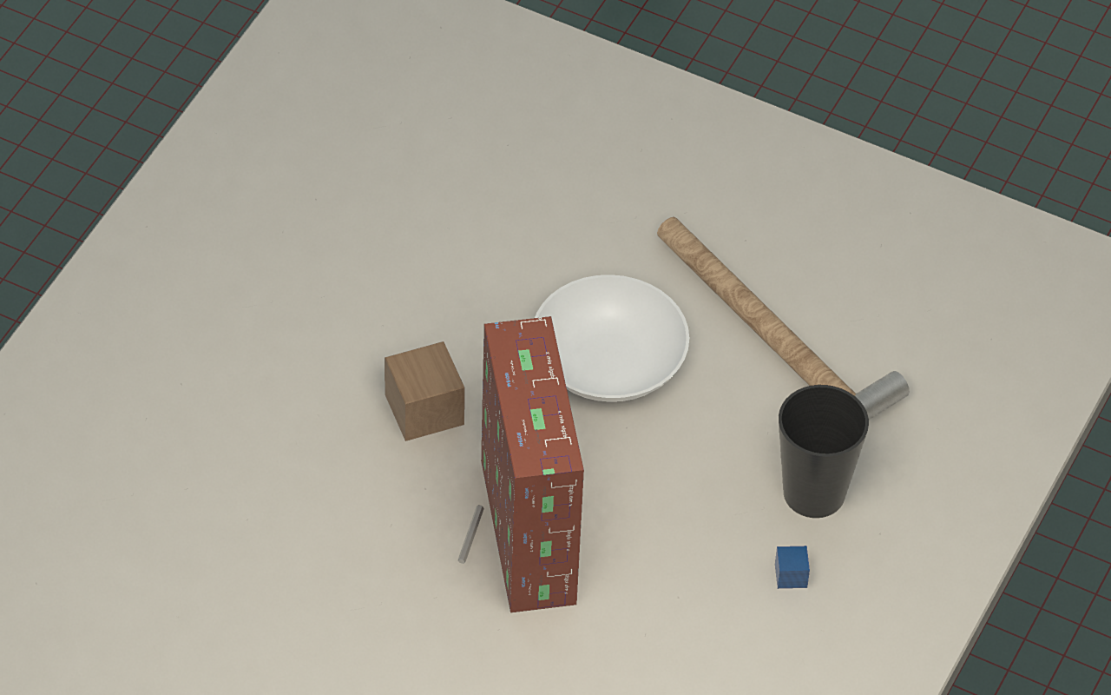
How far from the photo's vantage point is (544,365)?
3566mm

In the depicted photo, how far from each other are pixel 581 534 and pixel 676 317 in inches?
9.71

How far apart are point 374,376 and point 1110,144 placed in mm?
1591

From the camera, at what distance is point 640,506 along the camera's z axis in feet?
12.22

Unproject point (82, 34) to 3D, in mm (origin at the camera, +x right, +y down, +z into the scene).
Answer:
(-598, -396, 5186)

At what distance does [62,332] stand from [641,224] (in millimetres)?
562

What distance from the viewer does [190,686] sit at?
3.59 metres

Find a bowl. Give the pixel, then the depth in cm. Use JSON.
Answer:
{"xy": [616, 336], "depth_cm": 384.1}

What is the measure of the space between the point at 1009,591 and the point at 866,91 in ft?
2.55

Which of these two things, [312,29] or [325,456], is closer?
[325,456]

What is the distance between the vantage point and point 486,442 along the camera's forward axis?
145.06 inches

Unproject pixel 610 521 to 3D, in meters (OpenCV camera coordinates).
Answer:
(0.050, 0.158, 3.712)

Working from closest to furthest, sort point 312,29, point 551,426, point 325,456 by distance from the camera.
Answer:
point 551,426 → point 325,456 → point 312,29

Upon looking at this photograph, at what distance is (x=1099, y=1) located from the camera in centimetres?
527.0

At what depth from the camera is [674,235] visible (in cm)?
389.5

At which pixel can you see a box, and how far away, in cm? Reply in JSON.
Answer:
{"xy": [531, 464], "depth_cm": 349.8}

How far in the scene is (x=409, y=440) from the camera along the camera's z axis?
3762mm

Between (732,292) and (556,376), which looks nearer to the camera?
(556,376)

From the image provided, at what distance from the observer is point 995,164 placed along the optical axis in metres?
5.09
